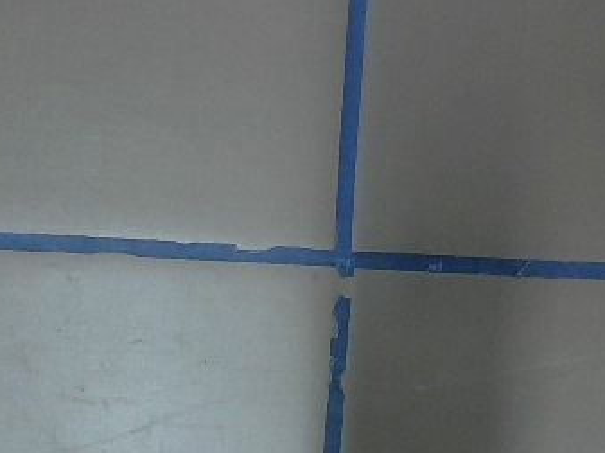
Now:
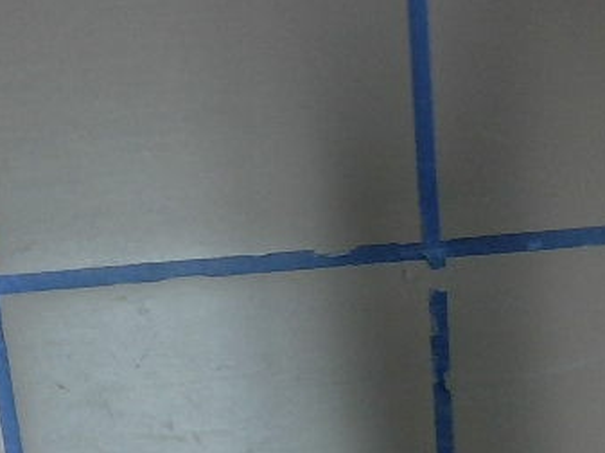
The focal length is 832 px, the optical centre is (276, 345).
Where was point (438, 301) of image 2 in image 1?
[342, 306]
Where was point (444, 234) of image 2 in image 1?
[354, 246]
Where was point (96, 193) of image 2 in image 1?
[44, 165]
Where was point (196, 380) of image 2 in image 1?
[112, 349]
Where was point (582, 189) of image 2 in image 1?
[480, 225]
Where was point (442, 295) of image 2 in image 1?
[346, 301]
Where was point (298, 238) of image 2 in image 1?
[222, 232]
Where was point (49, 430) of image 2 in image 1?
out of view
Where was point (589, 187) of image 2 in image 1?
[487, 224]
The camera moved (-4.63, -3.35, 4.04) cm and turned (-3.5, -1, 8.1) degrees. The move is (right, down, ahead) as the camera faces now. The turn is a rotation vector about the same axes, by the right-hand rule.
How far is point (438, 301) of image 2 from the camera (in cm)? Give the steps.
Same point in image 1: (342, 306)
Lens distortion: small
Without the rotation = (342, 306) rotated by (3.5, 1, -8.1) degrees = (347, 245)
Shift in x = 347 − 438 = -91 px
Pixels from centre = 347 − 276 = 71 px
Depth = (focal length × move right − pixels from centre × move ahead) ÷ shift = (832 × (-4.63) − 71 × 4.04) ÷ (-91) = (-3852.16 − 286.84) ÷ (-91) = -4139 ÷ (-91) = 45.5 cm
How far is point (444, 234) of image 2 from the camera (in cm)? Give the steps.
Same point in image 1: (354, 246)
Lens distortion: small
Without the rotation = (354, 246) rotated by (3.5, 1, -8.1) degrees = (351, 183)
Shift in x = 351 − 444 = -93 px
Pixels from centre = 351 − 276 = 75 px
Depth = (focal length × move right − pixels from centre × move ahead) ÷ shift = (832 × (-4.63) − 75 × 4.04) ÷ (-93) = (-3852.16 − 303) ÷ (-93) = -4155.16 ÷ (-93) = 44.7 cm
